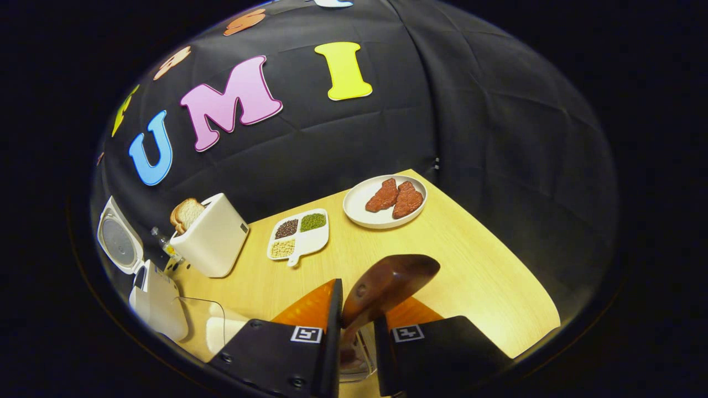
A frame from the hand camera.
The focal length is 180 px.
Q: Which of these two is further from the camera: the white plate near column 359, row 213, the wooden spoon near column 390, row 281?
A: The white plate lies farther out.
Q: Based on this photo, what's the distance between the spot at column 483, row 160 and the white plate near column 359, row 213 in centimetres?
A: About 54.0 cm, straight-line.
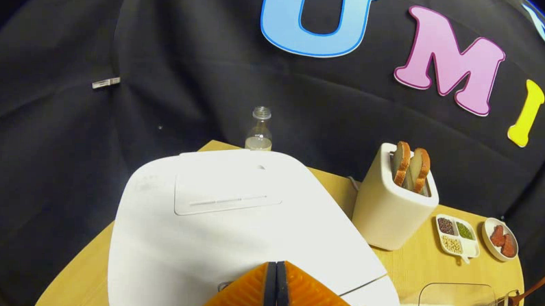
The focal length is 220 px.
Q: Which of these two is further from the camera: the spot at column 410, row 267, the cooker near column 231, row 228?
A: The spot at column 410, row 267 lies farther out.
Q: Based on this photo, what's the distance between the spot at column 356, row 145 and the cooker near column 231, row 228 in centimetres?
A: About 50.8 cm, straight-line.
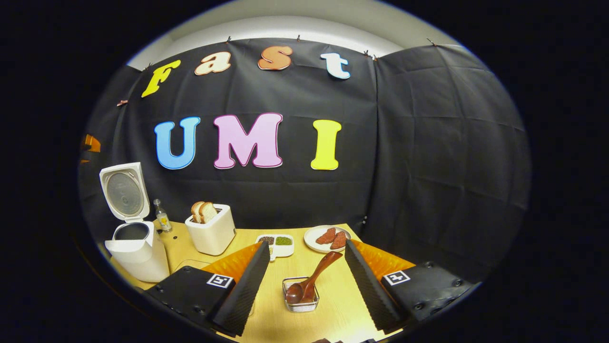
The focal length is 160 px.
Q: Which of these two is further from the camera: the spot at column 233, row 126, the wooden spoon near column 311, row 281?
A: The spot at column 233, row 126 lies farther out.
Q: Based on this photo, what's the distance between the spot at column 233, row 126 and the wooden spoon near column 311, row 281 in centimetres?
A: About 76.8 cm, straight-line.
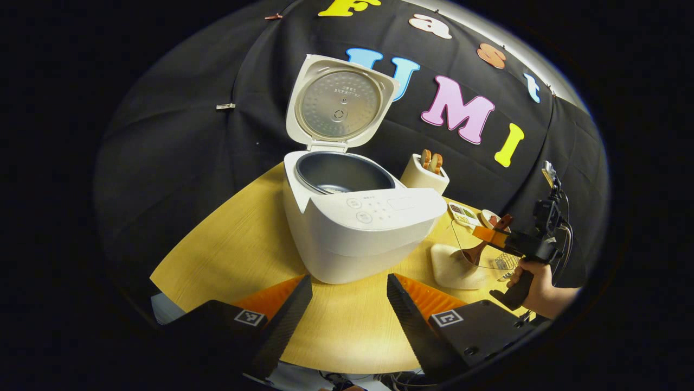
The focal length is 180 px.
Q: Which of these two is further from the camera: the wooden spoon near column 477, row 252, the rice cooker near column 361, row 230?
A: The wooden spoon lies farther out.
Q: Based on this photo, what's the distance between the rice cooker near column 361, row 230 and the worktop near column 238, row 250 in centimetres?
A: About 26.2 cm, straight-line.
